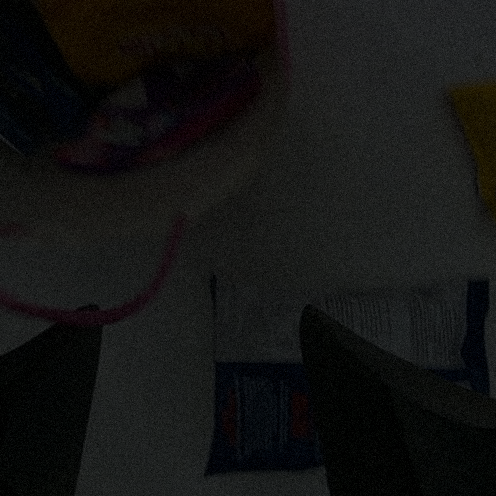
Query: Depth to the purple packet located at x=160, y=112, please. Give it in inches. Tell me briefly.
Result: The depth is 11.7 inches.
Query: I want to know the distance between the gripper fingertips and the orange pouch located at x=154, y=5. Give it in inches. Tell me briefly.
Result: Approximately 7.4 inches.
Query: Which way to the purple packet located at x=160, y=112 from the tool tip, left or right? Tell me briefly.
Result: From what I can see, left.
